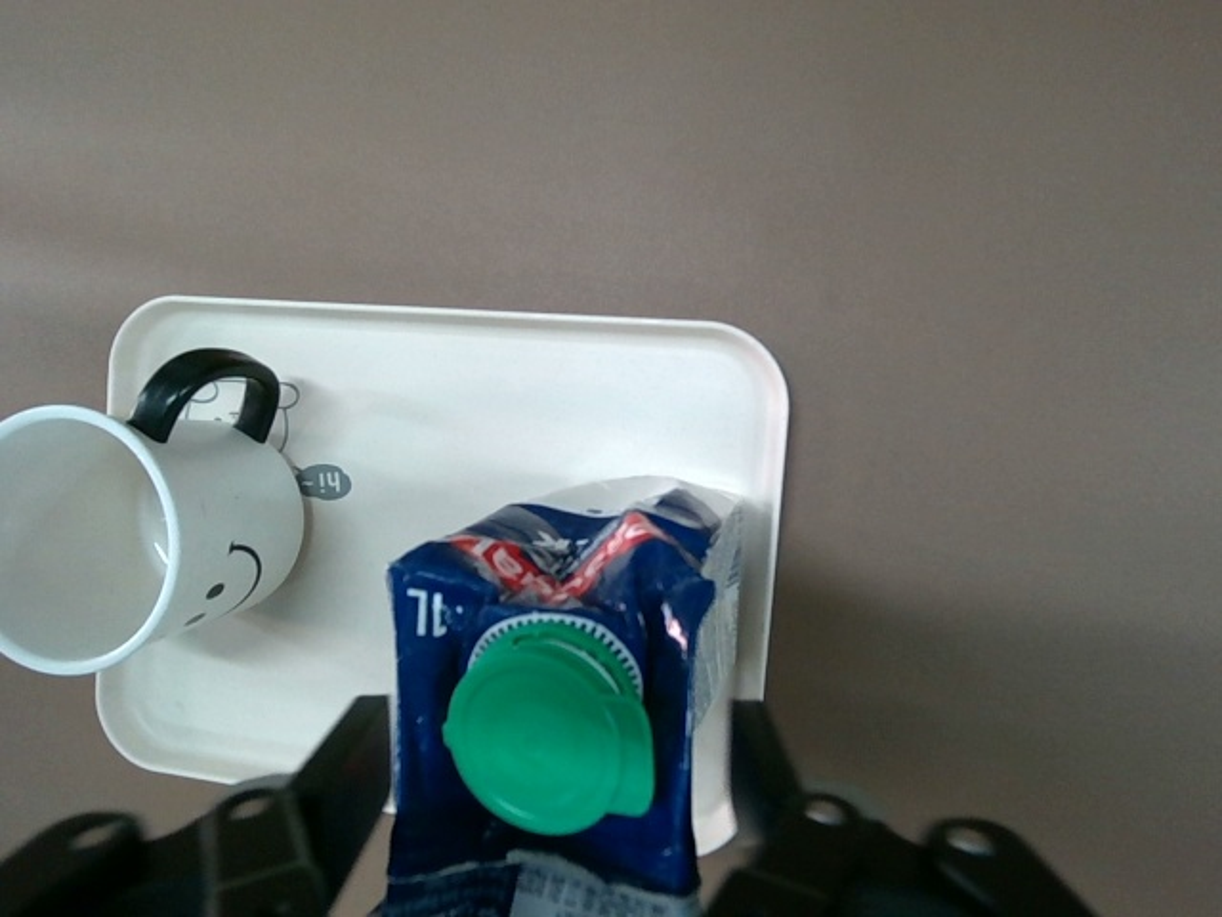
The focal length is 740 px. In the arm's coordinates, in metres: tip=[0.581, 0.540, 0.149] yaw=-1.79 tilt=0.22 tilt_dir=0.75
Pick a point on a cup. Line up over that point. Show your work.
Cup: pixel (142, 533)
Going straight down, the gripper lands at: (567, 730)
Error right in the image ≈ -0.227 m
Error up in the image ≈ 0.030 m
Image right, in the arm's axes = (cos(yaw), sin(yaw)) = (cos(-1.79), sin(-1.79)) = (-0.217, -0.976)
Image up, in the arm's axes = (-sin(yaw), cos(yaw)) = (0.976, -0.217)
Move = error right × image right + error up × image up = -0.227 × (-0.217, -0.976) + 0.030 × (0.976, -0.217) = (0.079, 0.215) m
New position = tip + move = (0.581, 0.540) + (0.079, 0.215) = (0.660, 0.755) m
Distance to move = √(0.079² + 0.215²) = 0.229 m
Lined up before moving (within 0.02 m)? 0.229 ≥ 0.02, so no
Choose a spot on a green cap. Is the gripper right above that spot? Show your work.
Green cap: pixel (548, 740)
Going straight down, the gripper lands at: (567, 730)
Error right in the image ≈ 0.009 m, ignoring height (the point only appears left of the landing spot because of the viewpoint)
Error up in the image ≈ 0.015 m
Image right, in the arm's axes = (cos(yaw), sin(yaw)) = (cos(-1.79), sin(-1.79)) = (-0.217, -0.976)
Image up, in the arm's axes = (-sin(yaw), cos(yaw)) = (0.976, -0.217)
Move = error right × image right + error up × image up = 0.009 × (-0.217, -0.976) + 0.015 × (0.976, -0.217) = (0.013, -0.012) m
New position = tip + move = (0.581, 0.540) + (0.013, -0.012) = (0.594, 0.528) m
Distance to move = √(0.013² + (-0.012)²) = 0.018 m
Lined up (within 0.02 m)? 0.018 < 0.02, so yes
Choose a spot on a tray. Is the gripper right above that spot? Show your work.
Tray: pixel (430, 419)
Going straight down, the gripper lands at: (567, 730)
Error right in the image ≈ -0.096 m
Error up in the image ≈ 0.080 m
Image right, in the arm's axes = (cos(yaw), sin(yaw)) = (cos(-1.79), sin(-1.79)) = (-0.217, -0.976)
Image up, in the arm's axes = (-sin(yaw), cos(yaw)) = (0.976, -0.217)
Move = error right × image right + error up × image up = -0.096 × (-0.217, -0.976) + 0.080 × (0.976, -0.217) = (0.099, 0.076) m
New position = tip + move = (0.581, 0.540) + (0.099, 0.076) = (0.680, 0.616) m
Distance to move = √(0.099² + 0.076²) = 0.125 m
Lined up (within 0.02 m)? 0.125 ≥ 0.02, so no
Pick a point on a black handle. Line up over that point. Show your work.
Black handle: pixel (176, 383)
Going straight down, the gripper lands at: (567, 730)
Error right in the image ≈ -0.163 m
Error up in the image ≈ 0.090 m
Image right, in the arm's axes = (cos(yaw), sin(yaw)) = (cos(-1.79), sin(-1.79)) = (-0.217, -0.976)
Image up, in the arm's axes = (-sin(yaw), cos(yaw)) = (0.976, -0.217)
Move = error right × image right + error up × image up = -0.163 × (-0.217, -0.976) + 0.090 × (0.976, -0.217) = (0.123, 0.140) m
New position = tip + move = (0.581, 0.540) + (0.123, 0.140) = (0.704, 0.680) m
Distance to move = √(0.123² + 0.140²) = 0.186 m
Lined up before moving (within 0.02 m)? 0.186 ≥ 0.02, so no
